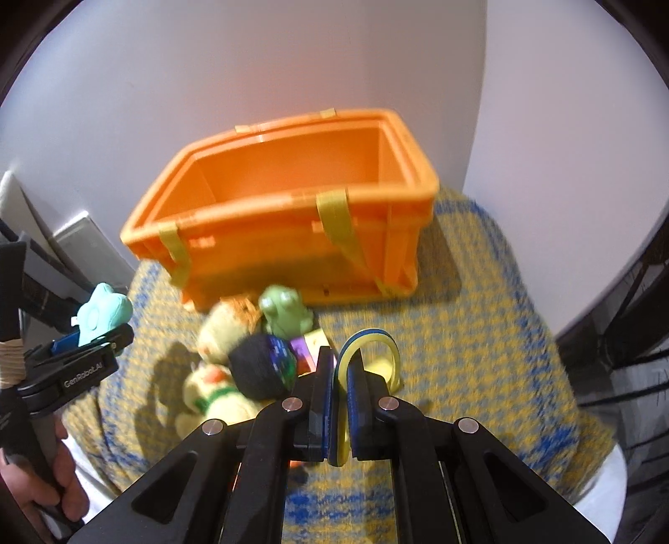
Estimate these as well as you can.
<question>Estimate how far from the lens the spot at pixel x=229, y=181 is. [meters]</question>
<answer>0.329 meters.</answer>
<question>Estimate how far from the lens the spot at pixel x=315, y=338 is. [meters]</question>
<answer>0.245 meters.</answer>
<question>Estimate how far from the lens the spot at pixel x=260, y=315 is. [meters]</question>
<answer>0.245 meters.</answer>
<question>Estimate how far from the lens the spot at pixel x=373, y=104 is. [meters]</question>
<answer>0.327 meters.</answer>
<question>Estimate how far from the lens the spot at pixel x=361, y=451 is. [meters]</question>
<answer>0.060 meters.</answer>
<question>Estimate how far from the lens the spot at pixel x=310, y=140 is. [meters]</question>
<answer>0.289 meters.</answer>
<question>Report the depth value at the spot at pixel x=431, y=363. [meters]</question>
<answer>0.232 meters.</answer>
